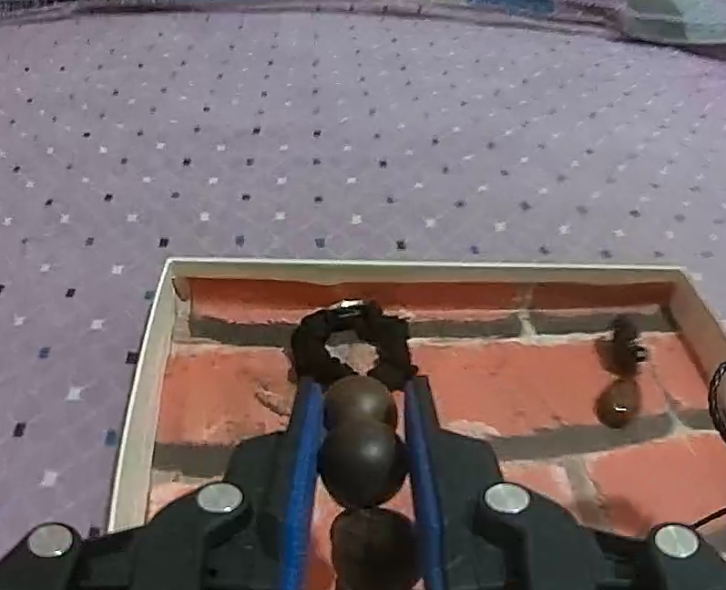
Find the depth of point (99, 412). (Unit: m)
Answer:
About 0.255 m.
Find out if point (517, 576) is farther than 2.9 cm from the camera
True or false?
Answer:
True.
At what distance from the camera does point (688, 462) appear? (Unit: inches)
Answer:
About 10.3 in.
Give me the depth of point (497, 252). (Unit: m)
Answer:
About 0.378 m.
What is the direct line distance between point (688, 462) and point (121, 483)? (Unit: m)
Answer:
About 0.279 m.
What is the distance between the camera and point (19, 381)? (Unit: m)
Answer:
About 0.259 m.
